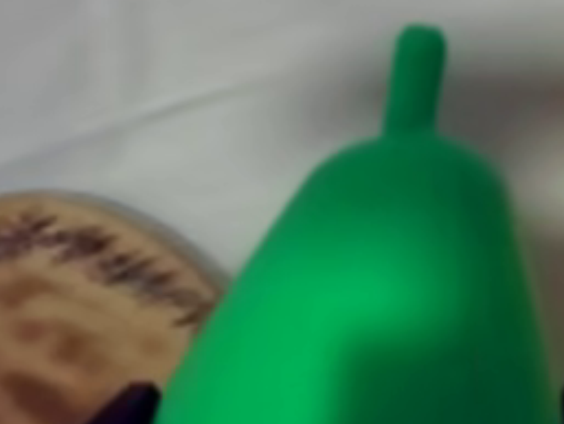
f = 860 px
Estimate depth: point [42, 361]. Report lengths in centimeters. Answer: 41.0
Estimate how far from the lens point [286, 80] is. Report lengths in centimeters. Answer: 37.8
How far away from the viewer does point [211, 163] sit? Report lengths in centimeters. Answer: 38.7
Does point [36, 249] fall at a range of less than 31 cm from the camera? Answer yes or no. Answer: No
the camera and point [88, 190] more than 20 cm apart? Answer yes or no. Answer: Yes
